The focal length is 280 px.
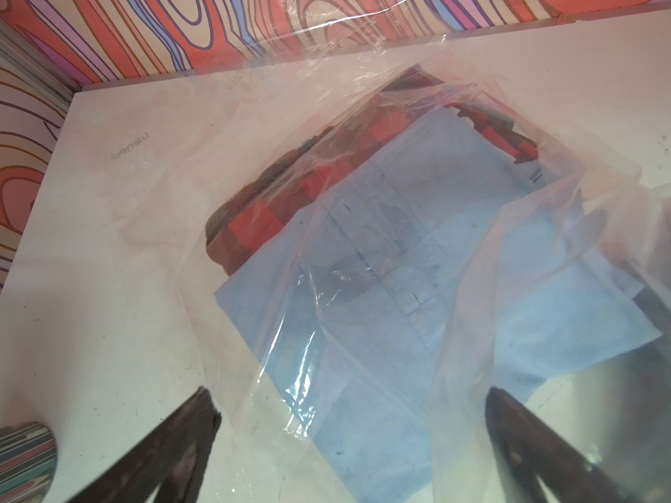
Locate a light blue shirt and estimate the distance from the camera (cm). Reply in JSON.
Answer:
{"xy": [380, 260], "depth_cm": 22.8}

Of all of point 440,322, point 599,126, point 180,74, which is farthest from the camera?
point 180,74

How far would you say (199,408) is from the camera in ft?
0.292

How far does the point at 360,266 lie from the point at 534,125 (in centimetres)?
27.6

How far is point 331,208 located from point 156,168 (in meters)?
0.296

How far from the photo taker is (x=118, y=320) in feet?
1.102

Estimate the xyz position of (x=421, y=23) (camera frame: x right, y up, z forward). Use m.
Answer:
(0.125, 0.309, 0.396)

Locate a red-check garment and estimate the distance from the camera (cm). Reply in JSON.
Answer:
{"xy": [261, 226], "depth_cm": 25.7}

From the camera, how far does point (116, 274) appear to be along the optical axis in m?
0.356

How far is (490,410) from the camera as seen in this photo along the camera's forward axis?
0.091 m

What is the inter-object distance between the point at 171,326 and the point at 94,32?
428 mm

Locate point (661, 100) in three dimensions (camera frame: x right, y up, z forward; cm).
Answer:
(37.4, 16.2, 30.0)

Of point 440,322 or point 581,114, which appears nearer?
point 440,322

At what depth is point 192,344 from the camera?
311mm

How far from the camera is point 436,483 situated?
0.725 ft

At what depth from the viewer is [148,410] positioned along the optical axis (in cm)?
29.9

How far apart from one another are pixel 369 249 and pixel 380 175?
0.067 m

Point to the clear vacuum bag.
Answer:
(222, 143)

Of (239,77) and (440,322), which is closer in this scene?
(440,322)

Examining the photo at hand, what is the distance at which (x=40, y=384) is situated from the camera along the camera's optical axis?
0.329 meters
